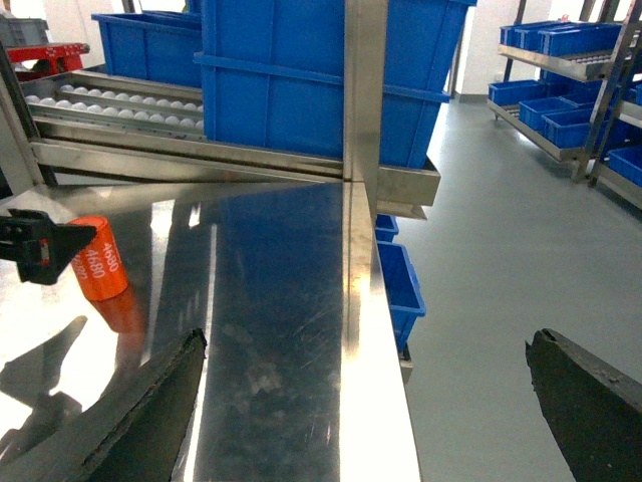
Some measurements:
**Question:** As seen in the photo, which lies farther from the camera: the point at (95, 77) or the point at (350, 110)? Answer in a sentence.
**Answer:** Between the point at (95, 77) and the point at (350, 110), the more distant from the lens is the point at (95, 77).

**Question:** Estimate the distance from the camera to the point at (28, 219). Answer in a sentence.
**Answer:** The point at (28, 219) is at a depth of 31.9 centimeters.

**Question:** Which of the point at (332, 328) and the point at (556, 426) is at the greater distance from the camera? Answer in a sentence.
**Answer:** Out of the point at (332, 328) and the point at (556, 426), the one further from the camera is the point at (332, 328).

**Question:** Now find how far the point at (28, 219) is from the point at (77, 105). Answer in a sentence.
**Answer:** Measured point to point, the point at (77, 105) and the point at (28, 219) are 78.8 centimeters apart.

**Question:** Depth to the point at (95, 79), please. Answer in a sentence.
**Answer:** The depth of the point at (95, 79) is 113.3 centimeters.

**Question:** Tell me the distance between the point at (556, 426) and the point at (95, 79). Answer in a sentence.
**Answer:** The estimated distance from the point at (95, 79) to the point at (556, 426) is 136.6 centimeters.

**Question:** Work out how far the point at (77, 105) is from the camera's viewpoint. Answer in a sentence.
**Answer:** The point at (77, 105) appears at a camera distance of 94.7 centimeters.

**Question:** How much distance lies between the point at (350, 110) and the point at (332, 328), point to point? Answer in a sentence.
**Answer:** The direct distance between the point at (350, 110) and the point at (332, 328) works out to 41.9 centimeters.

